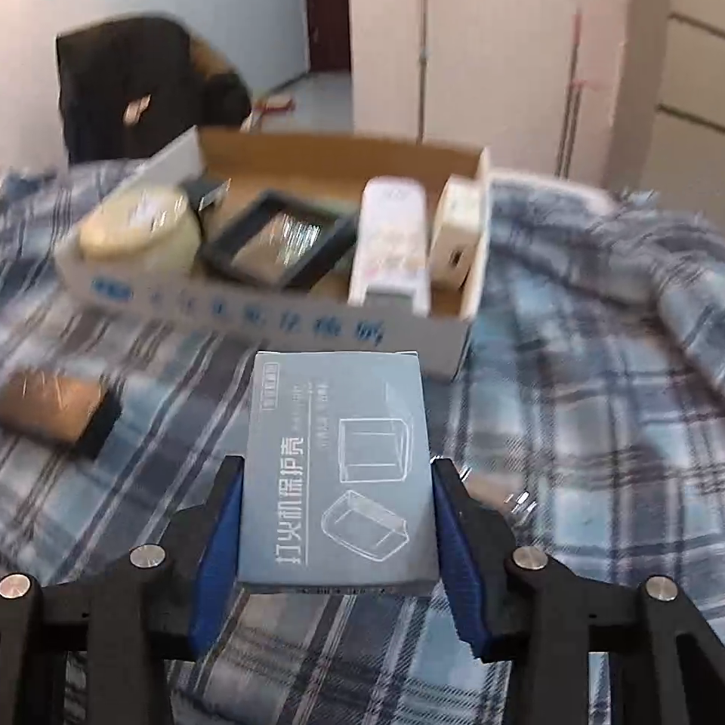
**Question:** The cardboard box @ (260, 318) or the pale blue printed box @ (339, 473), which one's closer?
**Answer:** The pale blue printed box.

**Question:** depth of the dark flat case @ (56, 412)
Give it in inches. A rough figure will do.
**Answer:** 7 in.

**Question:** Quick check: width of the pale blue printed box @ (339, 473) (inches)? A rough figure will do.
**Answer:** 2 in.

